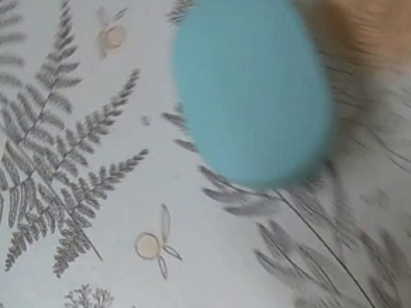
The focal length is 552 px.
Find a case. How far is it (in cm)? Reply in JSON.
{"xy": [252, 83], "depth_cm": 14.9}
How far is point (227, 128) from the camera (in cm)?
14.8
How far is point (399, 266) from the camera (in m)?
0.15
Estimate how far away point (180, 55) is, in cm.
15.6
